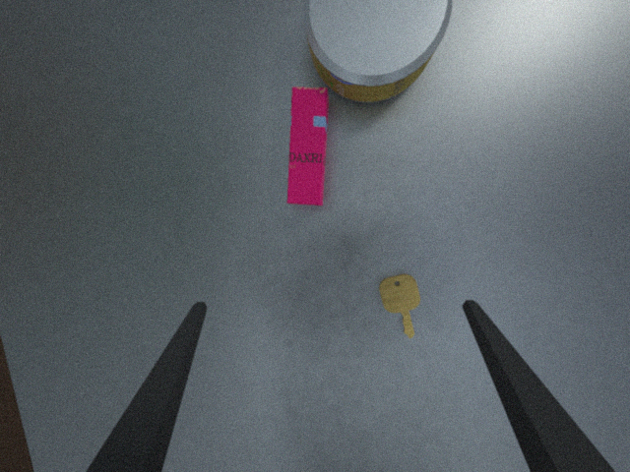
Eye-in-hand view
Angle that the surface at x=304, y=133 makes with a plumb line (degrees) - 90 deg
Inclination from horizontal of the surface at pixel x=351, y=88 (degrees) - 89 deg
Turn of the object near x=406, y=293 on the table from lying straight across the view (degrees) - 75 deg
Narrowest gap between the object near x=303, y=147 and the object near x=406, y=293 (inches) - 2.9 inches
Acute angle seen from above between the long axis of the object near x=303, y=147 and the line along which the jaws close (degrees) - 87 deg
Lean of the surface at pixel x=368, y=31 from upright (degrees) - 90 deg
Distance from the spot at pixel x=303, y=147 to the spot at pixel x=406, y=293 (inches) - 5.1 inches
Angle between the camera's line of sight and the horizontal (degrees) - 81 deg
